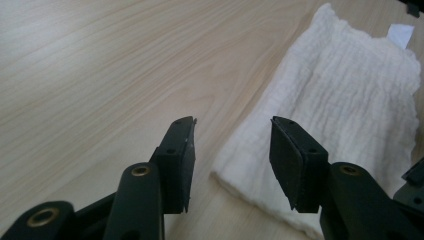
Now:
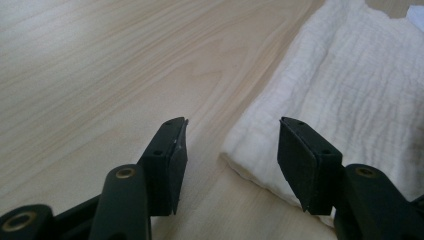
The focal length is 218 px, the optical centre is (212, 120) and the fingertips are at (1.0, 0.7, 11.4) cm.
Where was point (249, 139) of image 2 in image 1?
[237, 158]
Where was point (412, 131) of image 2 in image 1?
[393, 146]
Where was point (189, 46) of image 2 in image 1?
[183, 72]
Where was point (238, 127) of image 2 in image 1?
[227, 147]
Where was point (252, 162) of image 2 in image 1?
[240, 180]
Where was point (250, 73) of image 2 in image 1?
[240, 96]
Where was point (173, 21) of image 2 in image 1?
[168, 48]
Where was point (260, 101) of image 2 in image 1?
[248, 122]
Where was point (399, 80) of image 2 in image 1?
[381, 97]
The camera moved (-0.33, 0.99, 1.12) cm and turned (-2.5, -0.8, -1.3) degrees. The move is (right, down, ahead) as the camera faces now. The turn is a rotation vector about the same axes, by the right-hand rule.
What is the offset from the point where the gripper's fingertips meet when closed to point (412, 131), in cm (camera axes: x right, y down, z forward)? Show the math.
Match in image 1: (393, 146)
Lens distortion: small
Corrected for the turn = (393, 146) rotated by (2.5, 0.8, 1.3) degrees = (397, 141)
Shift in x = 397 - 412 = -15 px
Pixels from centre = 397 - 212 = 185 px
Depth = (focal length · move right - pixels from centre · move ahead) / shift = (218 · (-0.33) - 185 · 1.12) / (-15) = (-71.94 - 207.2) / (-15) = -279.14 / (-15) = 18.6 cm
Right of the camera ≈ 17.3 cm
Down from the camera ≈ 1.0 cm
From the fingertips = (right, down, depth) - fingertips = (17.3, 1.0, 18.6) - (1.0, 0.7, 11.4) = (16.3, 0.3, 7.2) cm
Between the fingers? no
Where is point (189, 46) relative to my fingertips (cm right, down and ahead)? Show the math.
Match in image 1: (183, 72)
Lens distortion: small
Corrected for the turn = (183, 72) rotated by (2.5, 0.8, 1.3) degrees = (187, 61)
Shift in y = 61 - 46 = 15 px
Pixels from centre = 61 - 120 = -59 px
Depth = (focal length · move down - pixels from centre · move ahead) / shift = (218 · 0.99 - (-59) · 1.12) / 15 = (215.82 - (-66.08)) / 15 = 281.9 / 15 = 18.8 cm
Right of the camera = (x - centre x) · depth / focal length = (189 - 212) · 18.8 / 218 = -2.0 cm
Down from the camera = (y - centre y) · depth / focal length = (46 - 120) · 18.8 / 218 = -6.4 cm
From the fingertips = (right, down, depth) - fingertips = (-2.0, -6.4, 18.8) - (1.0, 0.7, 11.4) = (-3.0, -7.1, 7.4) cm
Between the fingers? no
